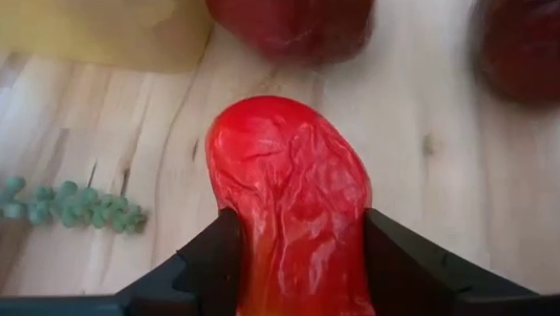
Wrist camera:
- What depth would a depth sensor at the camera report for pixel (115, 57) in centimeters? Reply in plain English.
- Around 19.6 centimeters.
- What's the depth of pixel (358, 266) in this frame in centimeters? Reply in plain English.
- About 9.4 centimeters.
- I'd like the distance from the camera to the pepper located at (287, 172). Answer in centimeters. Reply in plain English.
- The camera is 10.0 centimeters from the pepper located at (287, 172).
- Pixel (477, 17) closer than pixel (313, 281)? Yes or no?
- No
